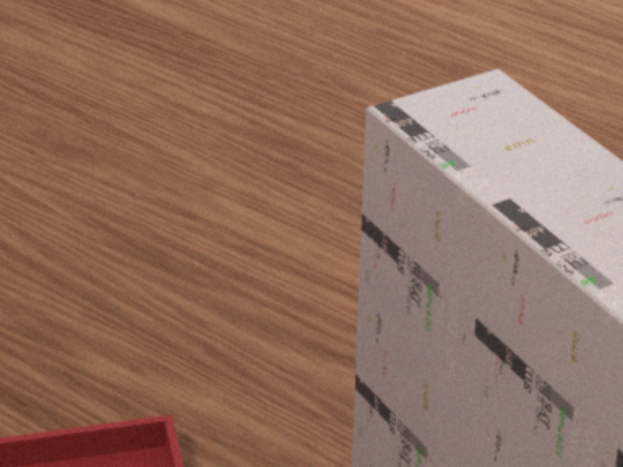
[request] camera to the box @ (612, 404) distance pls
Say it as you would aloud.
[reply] five hundred two millimetres
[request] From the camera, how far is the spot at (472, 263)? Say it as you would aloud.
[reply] five hundred forty-seven millimetres
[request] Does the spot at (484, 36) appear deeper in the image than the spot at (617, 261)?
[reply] yes
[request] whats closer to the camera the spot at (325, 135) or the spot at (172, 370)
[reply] the spot at (172, 370)
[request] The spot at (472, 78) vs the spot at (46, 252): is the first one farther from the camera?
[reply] no
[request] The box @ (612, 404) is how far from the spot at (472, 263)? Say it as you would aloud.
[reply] seventy millimetres
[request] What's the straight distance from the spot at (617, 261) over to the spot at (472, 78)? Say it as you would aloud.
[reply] one hundred ten millimetres
